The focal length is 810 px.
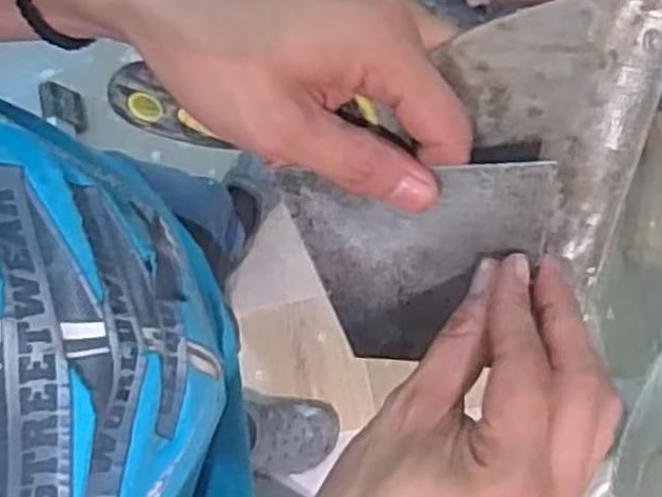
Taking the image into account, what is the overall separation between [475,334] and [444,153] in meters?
0.068

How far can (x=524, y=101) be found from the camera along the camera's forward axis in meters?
0.302

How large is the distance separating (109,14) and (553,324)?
0.636 feet

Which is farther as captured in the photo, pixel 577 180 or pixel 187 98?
pixel 577 180

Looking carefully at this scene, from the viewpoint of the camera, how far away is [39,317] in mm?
305

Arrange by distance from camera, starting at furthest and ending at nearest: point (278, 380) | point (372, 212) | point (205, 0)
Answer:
point (278, 380), point (372, 212), point (205, 0)

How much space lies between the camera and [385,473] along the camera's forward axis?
278 millimetres

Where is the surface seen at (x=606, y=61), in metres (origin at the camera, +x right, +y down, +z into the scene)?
(0.098, -0.066, 0.289)

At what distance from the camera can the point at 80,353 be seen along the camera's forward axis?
31.4 cm

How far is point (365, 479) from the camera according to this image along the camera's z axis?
0.928ft

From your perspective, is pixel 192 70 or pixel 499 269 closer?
pixel 192 70

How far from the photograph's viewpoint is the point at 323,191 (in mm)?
331

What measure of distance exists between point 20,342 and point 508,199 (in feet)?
0.615

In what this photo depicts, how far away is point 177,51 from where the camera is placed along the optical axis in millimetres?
274

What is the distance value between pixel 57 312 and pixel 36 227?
0.036 meters

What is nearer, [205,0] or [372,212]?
[205,0]

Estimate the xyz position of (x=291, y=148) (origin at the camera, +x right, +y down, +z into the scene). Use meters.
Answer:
(-0.014, -0.035, 0.285)

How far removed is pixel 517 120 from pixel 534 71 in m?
0.020

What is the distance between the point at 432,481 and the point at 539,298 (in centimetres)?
8.3

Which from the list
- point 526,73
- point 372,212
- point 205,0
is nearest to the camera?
point 205,0

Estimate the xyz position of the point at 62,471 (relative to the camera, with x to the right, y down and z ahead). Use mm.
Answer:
(-99, 82, 301)

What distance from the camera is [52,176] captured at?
13.36 inches

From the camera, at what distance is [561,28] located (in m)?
0.285
